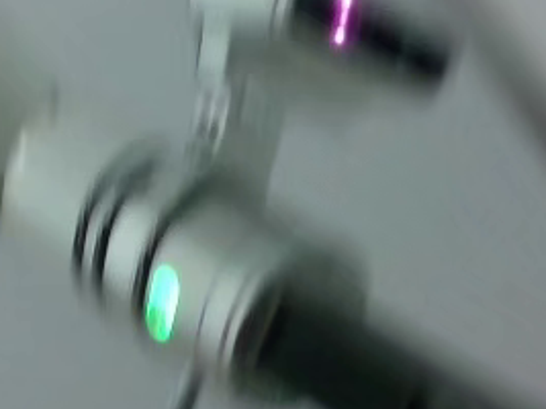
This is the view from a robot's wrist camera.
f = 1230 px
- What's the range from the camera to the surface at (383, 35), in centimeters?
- 40.4 cm
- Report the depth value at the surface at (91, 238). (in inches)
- 16.5 in
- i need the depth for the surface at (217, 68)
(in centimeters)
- 41.4 cm
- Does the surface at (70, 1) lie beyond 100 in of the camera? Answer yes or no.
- no
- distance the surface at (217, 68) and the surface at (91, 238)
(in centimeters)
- 7.2 cm
